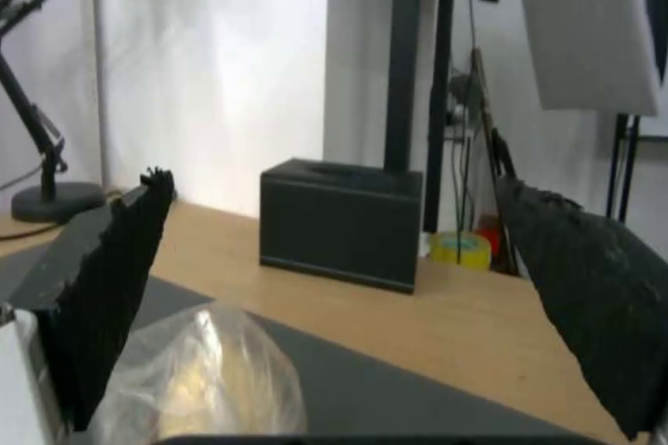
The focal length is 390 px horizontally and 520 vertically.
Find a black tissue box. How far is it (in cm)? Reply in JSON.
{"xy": [335, 221], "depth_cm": 46.8}
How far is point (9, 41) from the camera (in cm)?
88.9
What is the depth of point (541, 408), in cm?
31.7
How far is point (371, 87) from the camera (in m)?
0.755
